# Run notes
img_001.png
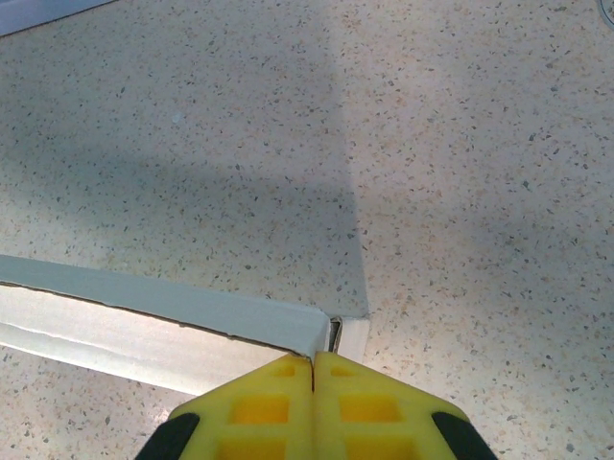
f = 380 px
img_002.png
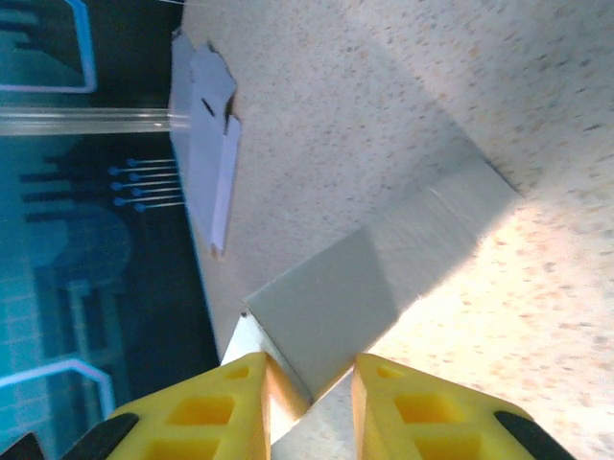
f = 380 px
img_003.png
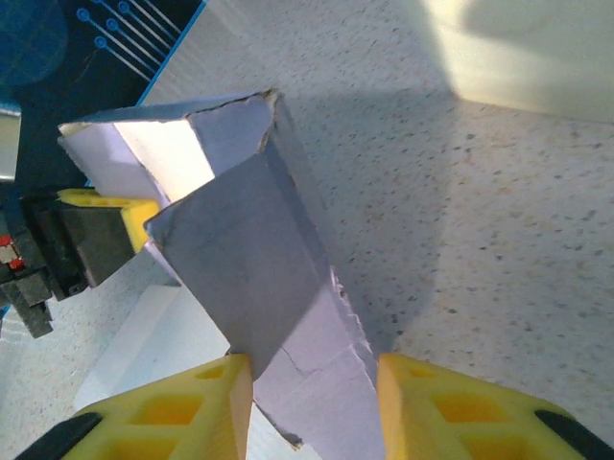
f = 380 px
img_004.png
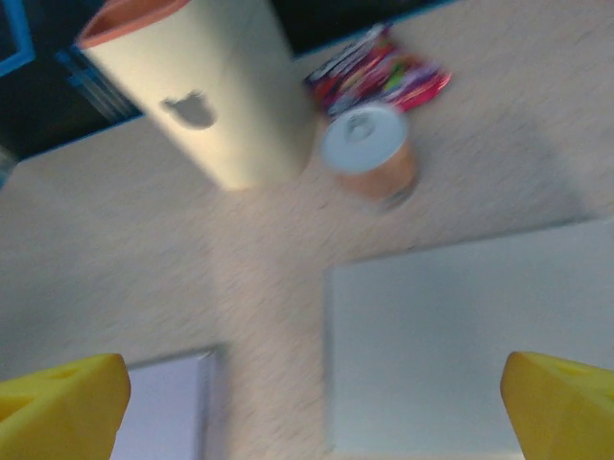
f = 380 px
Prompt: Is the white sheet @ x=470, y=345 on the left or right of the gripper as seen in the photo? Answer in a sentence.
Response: The lateral correction needed for the white sheet @ x=470, y=345 is to the right.

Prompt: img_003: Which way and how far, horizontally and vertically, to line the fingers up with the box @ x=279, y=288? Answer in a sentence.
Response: The lateral and vertical move bringing the gripper in line with the box @ x=279, y=288 is 0.008 metres to the left and 0.020 metres up.

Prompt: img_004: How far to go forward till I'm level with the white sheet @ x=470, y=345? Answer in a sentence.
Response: Only counting the approach direction, the white sheet @ x=470, y=345 is forward of the fingertip plane by 0.106 metres.

